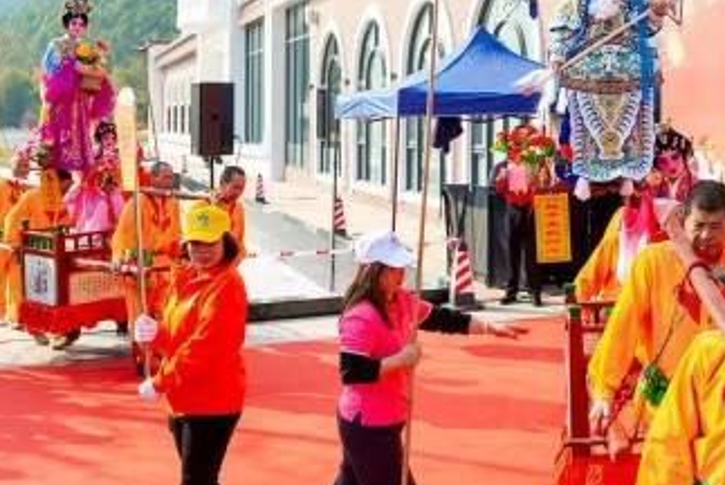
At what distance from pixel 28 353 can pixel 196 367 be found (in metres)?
5.74

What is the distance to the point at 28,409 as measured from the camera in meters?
7.74

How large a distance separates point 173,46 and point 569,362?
42.0 metres

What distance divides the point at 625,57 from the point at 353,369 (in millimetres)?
3156

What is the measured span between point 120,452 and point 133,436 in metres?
0.33

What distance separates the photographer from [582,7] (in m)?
6.41

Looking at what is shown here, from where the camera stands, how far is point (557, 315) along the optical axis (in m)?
10.9

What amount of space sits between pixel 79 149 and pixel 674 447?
7327 millimetres

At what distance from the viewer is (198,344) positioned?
4.30 metres

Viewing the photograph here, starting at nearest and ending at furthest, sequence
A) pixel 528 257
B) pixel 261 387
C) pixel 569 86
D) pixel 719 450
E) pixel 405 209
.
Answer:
pixel 719 450 → pixel 569 86 → pixel 261 387 → pixel 528 257 → pixel 405 209

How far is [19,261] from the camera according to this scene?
9.25m

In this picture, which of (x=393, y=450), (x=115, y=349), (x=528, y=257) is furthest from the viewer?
(x=528, y=257)

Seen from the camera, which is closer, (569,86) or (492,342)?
(569,86)

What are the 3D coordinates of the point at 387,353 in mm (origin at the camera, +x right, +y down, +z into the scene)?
(89, 384, 4074)

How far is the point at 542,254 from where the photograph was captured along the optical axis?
9065mm

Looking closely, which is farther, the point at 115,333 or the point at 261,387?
the point at 115,333

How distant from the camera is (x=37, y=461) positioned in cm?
658

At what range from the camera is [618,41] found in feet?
21.0

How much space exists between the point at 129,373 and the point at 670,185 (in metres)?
4.50

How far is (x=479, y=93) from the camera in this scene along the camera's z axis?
34.1 feet

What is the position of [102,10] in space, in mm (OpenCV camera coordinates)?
(-15623, -14065, 71216)

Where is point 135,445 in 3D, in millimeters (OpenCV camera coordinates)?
(-1262, 1136, 6828)

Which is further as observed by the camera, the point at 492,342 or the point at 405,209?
the point at 405,209
